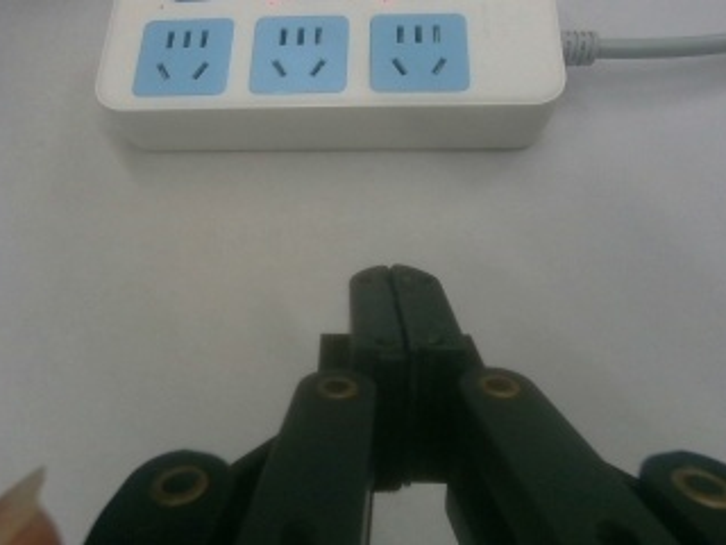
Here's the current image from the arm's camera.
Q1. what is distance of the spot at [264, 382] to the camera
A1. Approximately 169 mm.

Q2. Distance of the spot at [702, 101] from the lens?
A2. Approximately 200 mm.

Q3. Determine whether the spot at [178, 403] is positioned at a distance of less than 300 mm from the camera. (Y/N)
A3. Y.

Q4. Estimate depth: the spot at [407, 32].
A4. Approximately 176 mm.

